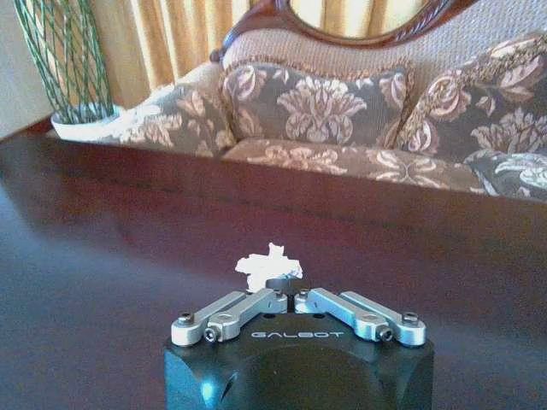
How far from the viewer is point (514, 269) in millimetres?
251

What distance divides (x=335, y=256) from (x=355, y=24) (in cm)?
184.9

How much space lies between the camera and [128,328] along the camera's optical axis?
22.3 cm

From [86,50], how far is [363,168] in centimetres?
137.4

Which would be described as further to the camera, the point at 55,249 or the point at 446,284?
the point at 55,249

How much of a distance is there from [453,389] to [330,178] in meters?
0.22

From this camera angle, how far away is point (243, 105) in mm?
1263

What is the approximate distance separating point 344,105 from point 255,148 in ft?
1.18

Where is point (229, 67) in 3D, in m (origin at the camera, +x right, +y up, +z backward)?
(-0.156, 0.545, -1.293)

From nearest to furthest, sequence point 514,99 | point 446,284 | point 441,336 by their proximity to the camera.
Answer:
point 441,336
point 446,284
point 514,99

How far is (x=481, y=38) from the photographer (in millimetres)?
1149

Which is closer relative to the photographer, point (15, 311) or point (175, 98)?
point (15, 311)

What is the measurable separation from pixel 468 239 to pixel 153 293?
256 millimetres

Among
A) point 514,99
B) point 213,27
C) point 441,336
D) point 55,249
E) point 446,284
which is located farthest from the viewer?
point 213,27

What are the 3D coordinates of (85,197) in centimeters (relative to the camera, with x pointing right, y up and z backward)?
(-19.0, 1.0, -34.3)

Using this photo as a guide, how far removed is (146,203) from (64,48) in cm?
164.1

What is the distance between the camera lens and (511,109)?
103.7cm

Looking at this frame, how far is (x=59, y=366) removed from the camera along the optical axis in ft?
0.67

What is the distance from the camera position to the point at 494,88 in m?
1.04

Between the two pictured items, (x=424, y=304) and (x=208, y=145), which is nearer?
(x=424, y=304)

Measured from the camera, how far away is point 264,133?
4.245 feet

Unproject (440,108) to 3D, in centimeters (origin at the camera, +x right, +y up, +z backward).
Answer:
(56.8, 33.0, -110.4)

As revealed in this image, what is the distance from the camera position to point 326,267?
258 millimetres
